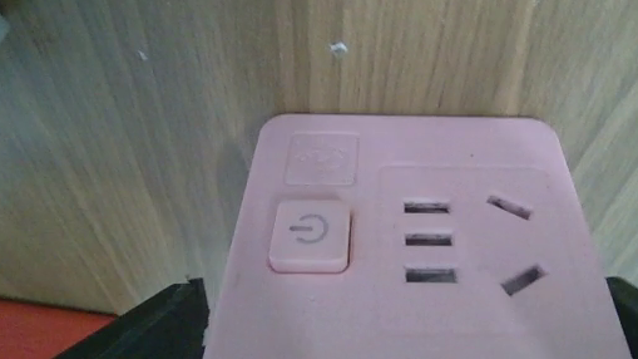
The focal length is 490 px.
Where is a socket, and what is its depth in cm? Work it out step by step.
Location: (468, 315)
Endpoints: (226, 272), (601, 272)
Apparent size = 601 - 226 = 375 px
True size ≈ 5.8 cm
Distance = focal length · true size / apparent size = 490 · 5.8 / 375 = 7.6 cm
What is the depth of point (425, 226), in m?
0.080
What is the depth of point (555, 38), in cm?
8.7
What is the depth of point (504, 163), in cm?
9.1
